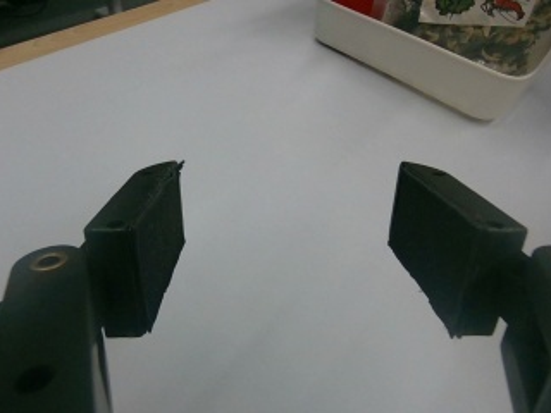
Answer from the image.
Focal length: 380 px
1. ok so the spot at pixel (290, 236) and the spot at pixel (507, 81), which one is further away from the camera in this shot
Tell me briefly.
The spot at pixel (507, 81).
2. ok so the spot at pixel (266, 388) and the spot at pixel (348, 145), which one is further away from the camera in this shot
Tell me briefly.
The spot at pixel (348, 145).
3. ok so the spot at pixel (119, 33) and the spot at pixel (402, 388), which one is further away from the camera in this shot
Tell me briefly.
The spot at pixel (119, 33).
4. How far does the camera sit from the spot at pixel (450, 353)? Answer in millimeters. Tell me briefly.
206 mm.
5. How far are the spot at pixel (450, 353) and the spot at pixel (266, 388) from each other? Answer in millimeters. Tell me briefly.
About 103 mm.
